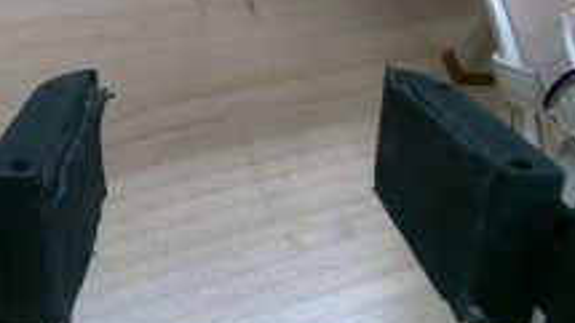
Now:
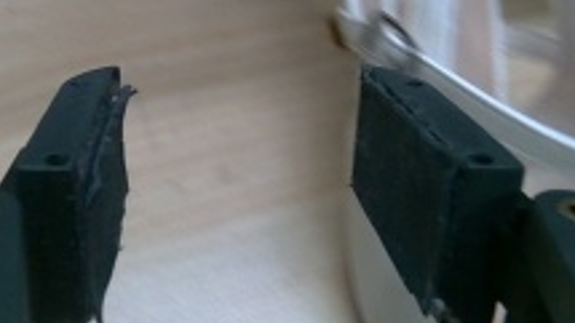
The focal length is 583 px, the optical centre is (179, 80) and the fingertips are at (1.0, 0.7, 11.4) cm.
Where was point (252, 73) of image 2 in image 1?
[366, 112]
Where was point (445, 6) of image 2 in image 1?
out of view
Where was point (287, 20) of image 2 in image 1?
[398, 52]
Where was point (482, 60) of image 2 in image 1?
out of view
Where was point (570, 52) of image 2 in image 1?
out of view
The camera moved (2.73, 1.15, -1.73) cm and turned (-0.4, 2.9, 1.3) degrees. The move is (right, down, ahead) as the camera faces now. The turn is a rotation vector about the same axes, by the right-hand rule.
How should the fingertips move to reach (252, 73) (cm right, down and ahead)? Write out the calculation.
In image 1: (366, 112)
Lens distortion: small
With the camera's turn undone = (366, 112) rotated by (0.4, -2.9, -1.3) degrees = (335, 104)
Disparity in x = 335 - 252 = 83 px
Pixels from centre = 335 - 179 = 156 px
Depth = (focal length × move right - pixels from centre × move ahead) / disparity = (583 × 2.73 - 156 × (-1.73)) / 83 = (1591.59 - (-269.88)) / 83 = 1861.47 / 83 = 22.4 cm
Right of the camera = (x - centre x) × depth / focal length = (252 - 179) × 22.4 / 583 = 2.8 cm
Down from the camera = (y - centre y) × depth / focal length = (73 - 80) × 22.4 / 583 = -0.3 cm
From the fingertips = (right, down, depth) - fingertips = (2.8, -0.3, 22.4) - (1.0, 0.7, 11.4) = (1.8, -1.0, 11.0) cm
If I closed now, would that point be between the fingertips? no
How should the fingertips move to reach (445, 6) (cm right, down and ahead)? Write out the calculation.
In image 1: out of view, so can't triangulate
Depth by eye ≈ 14.4 cm
Right of the camera = (x - centre x) × depth / focal length = (445 - 179) × 14.4 / 583 = 6.6 cm
Down from the camera = (y - centre y) × depth / focal length = (6 - 80) × 14.4 / 583 = -1.8 cm
From the fingertips = (right, down, depth) - fingertips = (6.6, -1.8, 14.4) - (1.0, 0.7, 11.4) = (5.6, -2.5, 3.0) cm
If I closed now, would that point be between the fingertips? no
